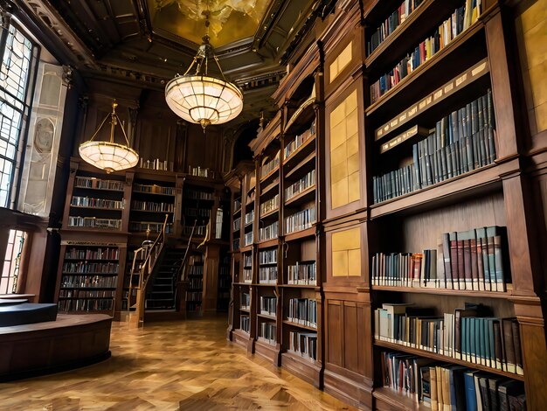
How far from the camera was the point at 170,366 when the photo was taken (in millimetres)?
3881

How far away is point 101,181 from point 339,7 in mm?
7712

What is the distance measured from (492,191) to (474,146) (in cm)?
32

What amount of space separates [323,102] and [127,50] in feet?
25.7

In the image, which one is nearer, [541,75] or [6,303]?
[541,75]

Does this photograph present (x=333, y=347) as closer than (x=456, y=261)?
No

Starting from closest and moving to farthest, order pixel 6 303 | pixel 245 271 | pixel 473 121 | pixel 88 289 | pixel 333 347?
pixel 473 121 < pixel 333 347 < pixel 6 303 < pixel 245 271 < pixel 88 289

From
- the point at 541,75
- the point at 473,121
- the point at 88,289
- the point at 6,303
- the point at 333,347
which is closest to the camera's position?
the point at 541,75

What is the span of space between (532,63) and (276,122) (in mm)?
3670

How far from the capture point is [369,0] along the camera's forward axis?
10.2 ft

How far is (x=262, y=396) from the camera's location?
2.95 meters

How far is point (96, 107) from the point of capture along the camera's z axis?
31.8ft

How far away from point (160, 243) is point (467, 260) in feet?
26.5

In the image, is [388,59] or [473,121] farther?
[388,59]

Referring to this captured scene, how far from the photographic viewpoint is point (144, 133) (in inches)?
407

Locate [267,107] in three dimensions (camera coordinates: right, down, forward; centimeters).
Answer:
(-18, -308, 1064)

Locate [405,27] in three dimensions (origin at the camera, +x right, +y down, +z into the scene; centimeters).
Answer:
(100, -135, 258)

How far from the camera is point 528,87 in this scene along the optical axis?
1.72 meters

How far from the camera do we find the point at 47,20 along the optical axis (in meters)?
7.47

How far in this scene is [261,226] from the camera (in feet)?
18.9

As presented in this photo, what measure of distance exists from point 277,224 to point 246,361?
6.11 ft

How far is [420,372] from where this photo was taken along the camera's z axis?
2271 millimetres

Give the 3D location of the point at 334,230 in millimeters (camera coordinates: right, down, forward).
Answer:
(600, 246, 3361)
